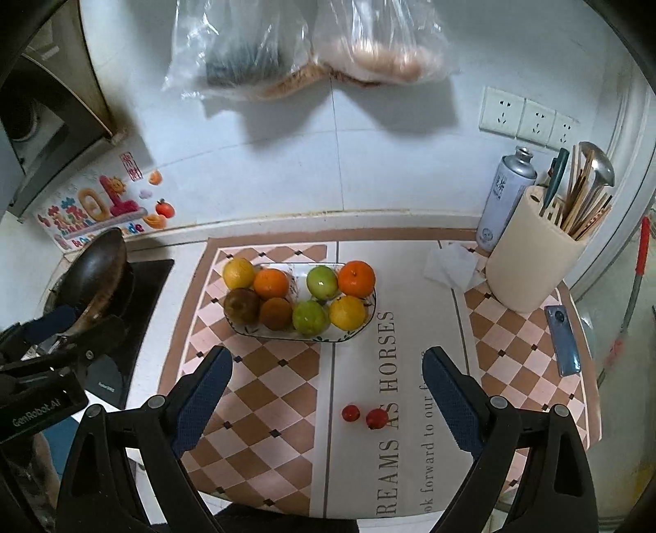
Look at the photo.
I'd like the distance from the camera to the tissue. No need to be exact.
0.47 m
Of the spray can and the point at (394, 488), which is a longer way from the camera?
The spray can
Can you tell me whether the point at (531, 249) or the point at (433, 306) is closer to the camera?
The point at (531, 249)
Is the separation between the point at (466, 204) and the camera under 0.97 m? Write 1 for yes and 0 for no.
1
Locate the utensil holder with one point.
(533, 254)
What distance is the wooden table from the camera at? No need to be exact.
I can't answer that: there isn't a wooden table in the photo.
